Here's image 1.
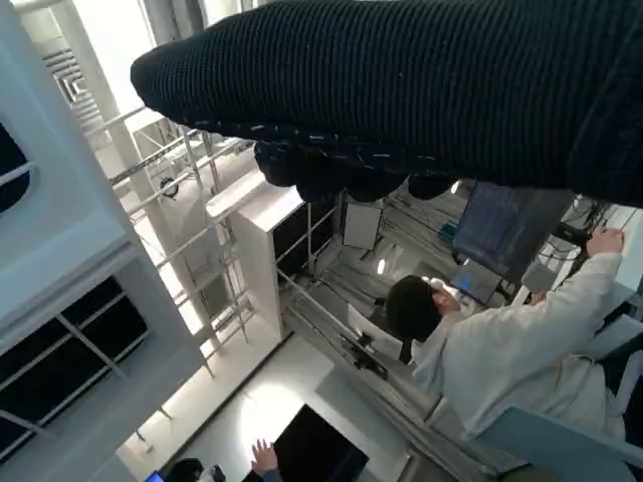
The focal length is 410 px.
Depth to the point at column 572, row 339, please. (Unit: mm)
935 mm

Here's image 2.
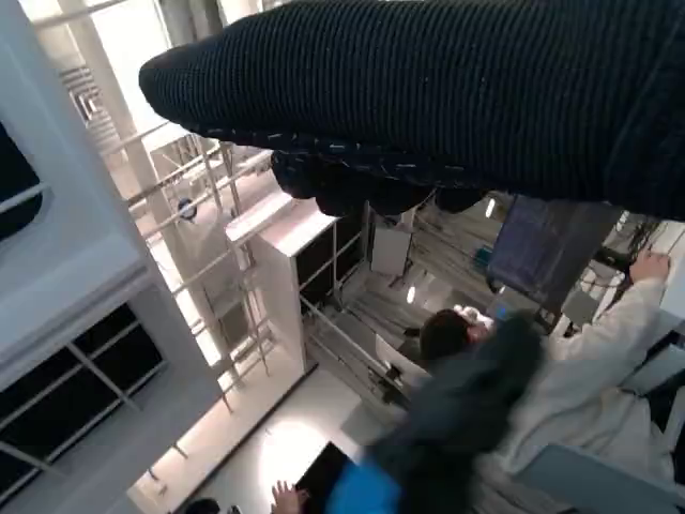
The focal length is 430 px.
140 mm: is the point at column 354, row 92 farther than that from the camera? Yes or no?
no

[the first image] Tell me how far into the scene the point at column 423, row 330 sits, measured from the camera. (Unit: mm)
1183 mm

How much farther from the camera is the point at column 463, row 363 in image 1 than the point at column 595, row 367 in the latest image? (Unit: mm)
149 mm

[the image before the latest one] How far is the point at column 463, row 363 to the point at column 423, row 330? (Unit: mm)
149 mm

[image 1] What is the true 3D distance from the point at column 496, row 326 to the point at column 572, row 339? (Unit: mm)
164 mm

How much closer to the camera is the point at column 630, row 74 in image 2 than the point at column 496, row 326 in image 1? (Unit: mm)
975 mm

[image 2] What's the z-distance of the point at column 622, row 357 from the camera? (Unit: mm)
906 mm

